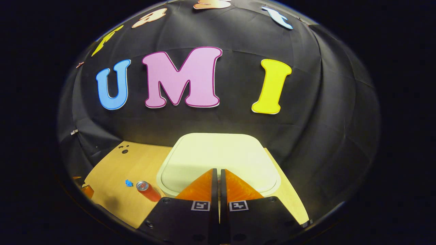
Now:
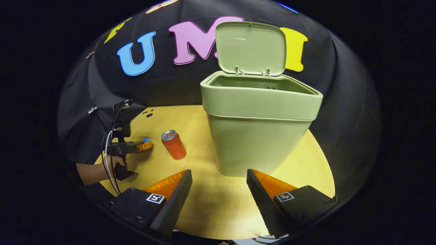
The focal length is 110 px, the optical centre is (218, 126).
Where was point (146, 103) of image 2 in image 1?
[122, 136]
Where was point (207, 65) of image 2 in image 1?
[178, 111]
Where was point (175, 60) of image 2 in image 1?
[147, 102]
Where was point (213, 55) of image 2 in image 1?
[184, 101]
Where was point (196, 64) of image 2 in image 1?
[168, 109]
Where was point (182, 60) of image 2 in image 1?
[153, 103]
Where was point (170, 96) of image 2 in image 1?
[144, 136]
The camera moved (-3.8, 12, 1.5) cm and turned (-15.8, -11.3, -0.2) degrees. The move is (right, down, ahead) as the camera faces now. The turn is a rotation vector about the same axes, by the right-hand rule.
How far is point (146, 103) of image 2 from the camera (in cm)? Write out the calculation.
In image 1: (122, 136)
Lens distortion: too large to triangulate
Depth ≈ 70.4 cm
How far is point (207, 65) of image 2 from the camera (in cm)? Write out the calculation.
In image 1: (178, 111)
Lens distortion: too large to triangulate
Depth ≈ 44.2 cm
